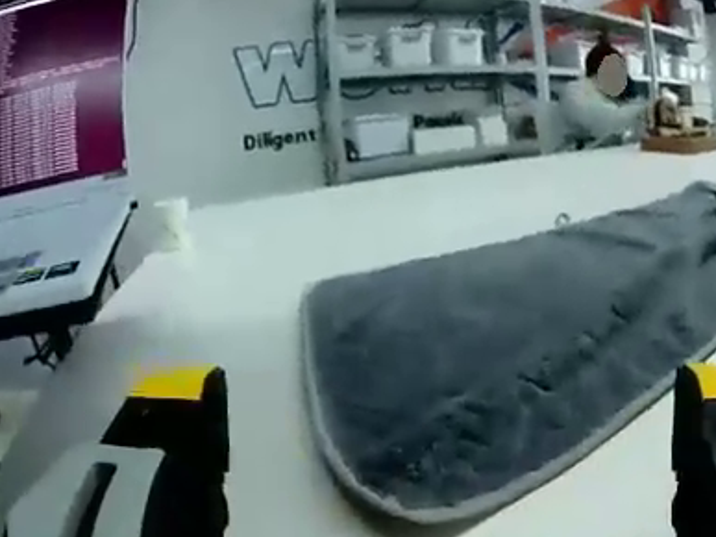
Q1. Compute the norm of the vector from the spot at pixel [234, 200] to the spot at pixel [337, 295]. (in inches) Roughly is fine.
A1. 99 in

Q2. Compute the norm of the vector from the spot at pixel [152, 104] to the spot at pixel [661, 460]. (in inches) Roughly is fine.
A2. 116 in

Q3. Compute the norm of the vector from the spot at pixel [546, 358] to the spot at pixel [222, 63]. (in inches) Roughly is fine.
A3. 111 in

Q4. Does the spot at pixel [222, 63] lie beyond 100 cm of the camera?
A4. yes

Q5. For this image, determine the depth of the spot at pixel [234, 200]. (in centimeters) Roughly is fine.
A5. 270 cm

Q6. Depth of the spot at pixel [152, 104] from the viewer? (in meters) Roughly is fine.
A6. 2.30 m

